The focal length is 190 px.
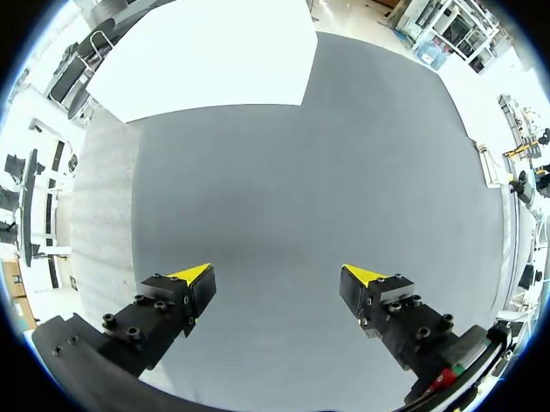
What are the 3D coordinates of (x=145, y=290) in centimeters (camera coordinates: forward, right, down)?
(6.6, -6.3, 4.1)

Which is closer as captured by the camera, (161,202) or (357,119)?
(161,202)

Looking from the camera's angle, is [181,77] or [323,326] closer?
[181,77]

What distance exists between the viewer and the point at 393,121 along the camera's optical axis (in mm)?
299

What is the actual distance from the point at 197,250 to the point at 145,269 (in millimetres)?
115

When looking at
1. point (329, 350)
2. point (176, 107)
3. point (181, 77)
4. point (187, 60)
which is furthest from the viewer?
point (176, 107)

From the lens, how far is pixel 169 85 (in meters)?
0.204

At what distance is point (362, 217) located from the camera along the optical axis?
0.269 metres

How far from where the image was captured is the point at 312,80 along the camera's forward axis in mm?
304

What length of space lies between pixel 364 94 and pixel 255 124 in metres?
0.244

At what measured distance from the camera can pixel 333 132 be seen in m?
0.288

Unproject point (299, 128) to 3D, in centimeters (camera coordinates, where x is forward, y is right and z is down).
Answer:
(28.6, 4.0, -12.8)

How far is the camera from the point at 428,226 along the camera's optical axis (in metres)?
0.271

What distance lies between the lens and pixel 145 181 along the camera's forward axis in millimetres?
266

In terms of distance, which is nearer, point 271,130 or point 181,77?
point 181,77

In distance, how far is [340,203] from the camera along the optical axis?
27.1 cm

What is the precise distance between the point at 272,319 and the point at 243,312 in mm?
46

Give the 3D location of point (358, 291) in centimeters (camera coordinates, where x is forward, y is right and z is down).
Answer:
(8.2, 4.3, 4.4)

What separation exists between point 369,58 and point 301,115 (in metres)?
0.329

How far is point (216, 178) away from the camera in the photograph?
0.270 meters

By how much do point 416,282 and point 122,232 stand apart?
0.562 metres

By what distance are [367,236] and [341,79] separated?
32.2 cm

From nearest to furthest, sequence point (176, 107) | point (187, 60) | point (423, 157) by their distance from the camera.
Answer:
1. point (187, 60)
2. point (176, 107)
3. point (423, 157)
